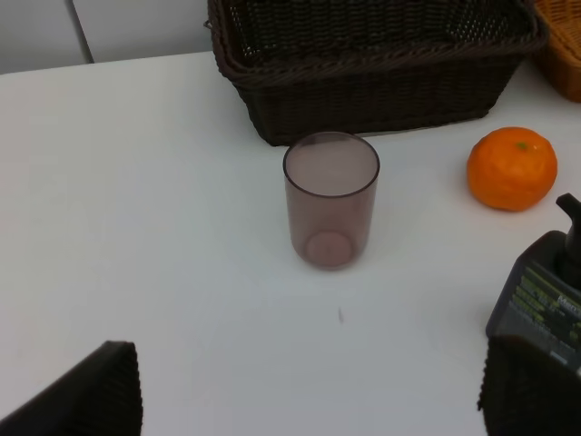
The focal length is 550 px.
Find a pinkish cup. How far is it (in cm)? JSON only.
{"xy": [331, 199], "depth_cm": 37.6}
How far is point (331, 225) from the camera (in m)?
0.40
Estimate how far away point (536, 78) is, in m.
0.61
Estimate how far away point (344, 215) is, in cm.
39.3
